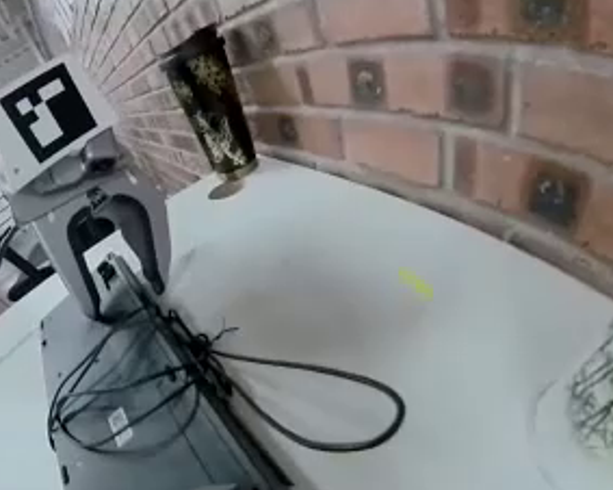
**Question:** What's the depth of the point at (427, 87) in this frame? Roughly is fine. Reply in plain English.
**Answer:** Seen from the camera, the point at (427, 87) lies at a depth of 25 centimeters.

**Question:** From where the camera stands, is the point at (490, 434) or the point at (183, 92) closer? Reply in plain English.
**Answer:** Checking the point at (490, 434) against the point at (183, 92), the one with less depth is the point at (490, 434).

**Question:** What's the range from the camera to the point at (416, 213)? Roughly is fine. Reply in plain English.
**Answer:** The point at (416, 213) is at a depth of 31 centimeters.

**Question:** Which has the lower depth value, the point at (122, 300) or the point at (180, 159)? Reply in plain English.
**Answer:** Of the point at (122, 300) and the point at (180, 159), the one in front from the camera's view is the point at (122, 300).

**Question:** Next, the distance between the point at (183, 92) and the point at (122, 300). Roughly is fine. Reply in plain English.
**Answer:** The distance of the point at (183, 92) from the point at (122, 300) is about 29 centimeters.

**Question:** How far is the point at (416, 213) away from the point at (490, 434)? Roughly is fine. Reply in plain English.
**Answer:** The segment joining the point at (416, 213) and the point at (490, 434) has a length of 21 centimeters.

**Question:** How long would a straight line from the point at (386, 306) to the point at (180, 159) be? Roughly is fine. Reply in plain English.
**Answer:** The distance separating the point at (386, 306) and the point at (180, 159) is roughly 94 centimeters.

